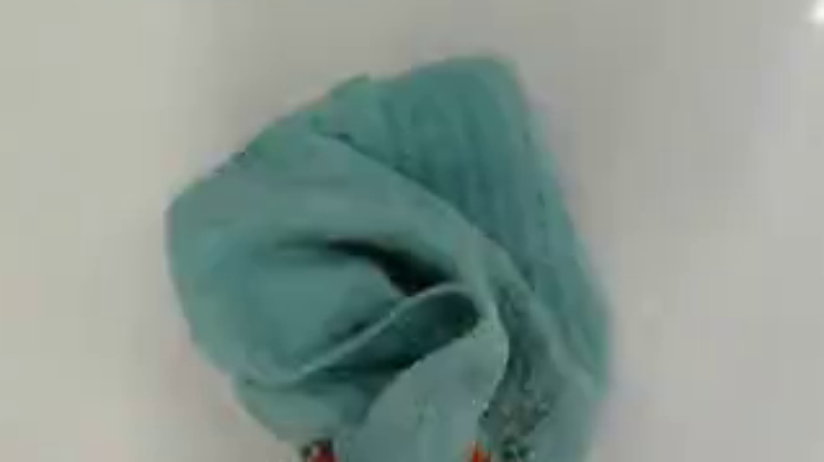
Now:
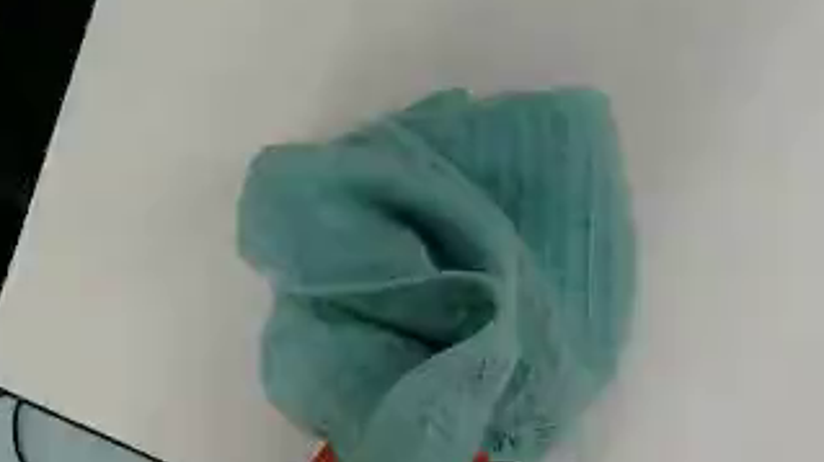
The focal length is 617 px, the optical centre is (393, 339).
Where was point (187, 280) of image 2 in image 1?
out of view
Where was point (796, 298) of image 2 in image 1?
hidden
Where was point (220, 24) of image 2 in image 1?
out of view
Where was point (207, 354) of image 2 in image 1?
out of view
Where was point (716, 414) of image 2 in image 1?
out of view
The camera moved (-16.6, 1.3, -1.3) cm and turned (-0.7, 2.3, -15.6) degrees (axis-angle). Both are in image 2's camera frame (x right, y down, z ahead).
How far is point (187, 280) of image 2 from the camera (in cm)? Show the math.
Same point in image 1: out of view, so can't triangulate
Depth by eye ≈ 24.7 cm
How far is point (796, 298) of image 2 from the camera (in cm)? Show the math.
Same point in image 1: hidden, so can't triangulate
Depth by eye ≈ 22.7 cm
